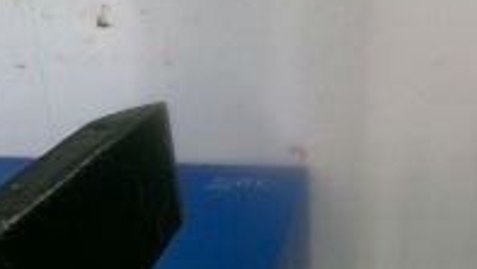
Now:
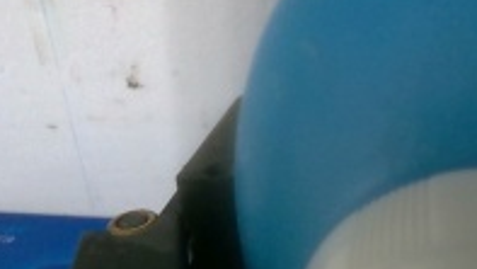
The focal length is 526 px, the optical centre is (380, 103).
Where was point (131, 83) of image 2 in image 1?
[101, 22]
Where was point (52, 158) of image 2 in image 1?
[17, 98]
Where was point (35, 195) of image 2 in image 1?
out of view
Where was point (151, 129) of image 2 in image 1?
[116, 68]
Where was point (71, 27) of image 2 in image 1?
out of view
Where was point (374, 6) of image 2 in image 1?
out of view
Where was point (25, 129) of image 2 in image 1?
out of view
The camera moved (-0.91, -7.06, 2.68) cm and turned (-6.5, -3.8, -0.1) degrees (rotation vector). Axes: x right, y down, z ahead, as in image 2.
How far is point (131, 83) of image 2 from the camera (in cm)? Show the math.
Same point in image 1: (101, 22)
Lens distortion: small
With the camera's turn undone = (101, 22) rotated by (6.5, 3.8, 0.1) degrees = (138, -37)
Disparity in y = -37 - 83 = -120 px
Pixels from centre = -37 - 103 = -140 px
Depth = (focal length * move down - pixels from centre * move ahead) / disparity = (526 * (-7.06) - (-140) * 2.68) / (-120) = (-3713.56 - (-375.2)) / (-120) = -3338.36 / (-120) = 27.8 cm
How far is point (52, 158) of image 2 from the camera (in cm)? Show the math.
Same point in image 1: (17, 98)
Lens distortion: small
With the camera's turn undone = (17, 98) rotated by (6.5, 3.8, 0.1) degrees = (64, 39)
Disparity in y = 39 - 158 = -119 px
Pixels from centre = 39 - 103 = -64 px
Depth = (focal length * move down - pixels from centre * move ahead) / disparity = (526 * (-7.06) - (-64) * 2.68) / (-119) = (-3713.56 - (-171.52)) / (-119) = -3542.04 / (-119) = 29.8 cm
